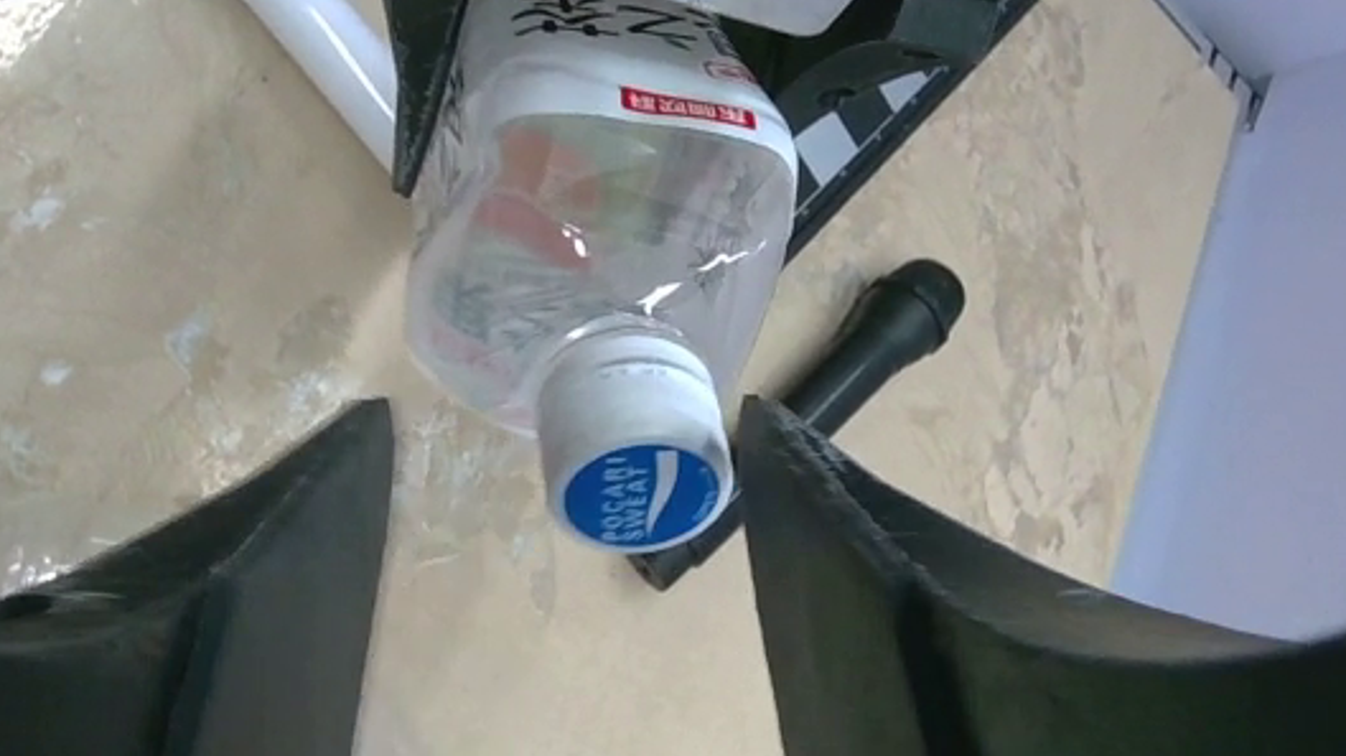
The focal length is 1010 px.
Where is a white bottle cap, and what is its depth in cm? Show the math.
Position in the image: (632, 421)
Edge pixels: (611, 334), (654, 549)
Size in the image = sqrt((654 - 611)**2 + (549 - 334)**2) = 219 px
Physical size ~ 3.5 cm
Depth = focal length * physical size / size in the image = 1010 * 3.5 / 219 = 16.1 cm
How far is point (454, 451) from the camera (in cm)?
43.6
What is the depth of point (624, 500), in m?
0.154
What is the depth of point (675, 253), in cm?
18.5
